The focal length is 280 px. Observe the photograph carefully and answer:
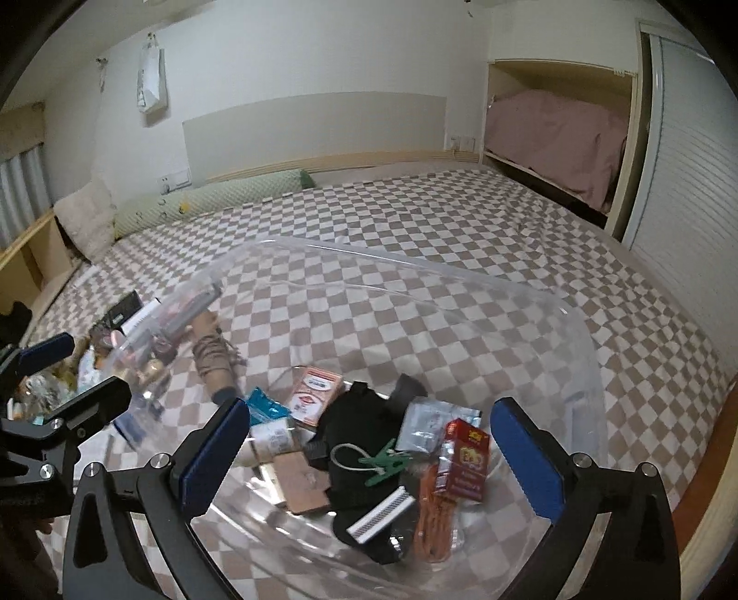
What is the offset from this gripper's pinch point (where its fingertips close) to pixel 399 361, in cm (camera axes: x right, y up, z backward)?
(4.2, -3.1, -30.3)

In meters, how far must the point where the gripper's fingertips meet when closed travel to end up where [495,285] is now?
0.173

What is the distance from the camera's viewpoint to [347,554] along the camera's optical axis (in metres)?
0.226

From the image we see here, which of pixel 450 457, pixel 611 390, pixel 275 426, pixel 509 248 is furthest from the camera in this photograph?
pixel 509 248

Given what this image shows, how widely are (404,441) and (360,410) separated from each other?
0.074 m

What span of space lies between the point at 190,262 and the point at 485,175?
1207 mm

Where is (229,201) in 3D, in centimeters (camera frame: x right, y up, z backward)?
(-55.4, 45.6, -95.2)

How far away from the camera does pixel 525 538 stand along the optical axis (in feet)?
0.699

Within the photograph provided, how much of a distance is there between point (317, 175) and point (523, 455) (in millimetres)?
1260

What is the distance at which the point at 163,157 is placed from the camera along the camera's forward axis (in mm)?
832

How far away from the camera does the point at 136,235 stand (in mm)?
851

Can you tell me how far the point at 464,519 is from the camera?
249mm

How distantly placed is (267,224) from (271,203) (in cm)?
18.0

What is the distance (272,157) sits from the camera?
101.6cm

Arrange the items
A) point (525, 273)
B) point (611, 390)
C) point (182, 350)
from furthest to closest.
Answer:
point (525, 273) > point (182, 350) > point (611, 390)

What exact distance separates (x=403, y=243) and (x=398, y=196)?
0.327 metres

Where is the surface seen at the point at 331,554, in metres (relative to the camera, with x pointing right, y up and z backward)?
(-0.042, -0.253, -0.226)

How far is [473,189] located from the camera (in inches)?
37.95

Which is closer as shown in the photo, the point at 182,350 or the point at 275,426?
the point at 275,426

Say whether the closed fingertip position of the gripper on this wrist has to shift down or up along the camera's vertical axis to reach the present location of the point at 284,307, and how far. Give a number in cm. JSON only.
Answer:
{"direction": "up", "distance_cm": 5.6}

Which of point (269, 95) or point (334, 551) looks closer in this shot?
point (334, 551)

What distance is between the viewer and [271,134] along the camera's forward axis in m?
0.946

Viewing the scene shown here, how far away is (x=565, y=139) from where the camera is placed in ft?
2.344

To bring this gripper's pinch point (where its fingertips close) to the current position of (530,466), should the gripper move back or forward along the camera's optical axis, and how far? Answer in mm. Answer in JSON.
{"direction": "back", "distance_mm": 56}

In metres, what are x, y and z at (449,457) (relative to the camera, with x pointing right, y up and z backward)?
(0.080, -0.143, -0.261)

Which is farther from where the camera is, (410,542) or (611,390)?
(611,390)

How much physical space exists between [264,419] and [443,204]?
0.822 m
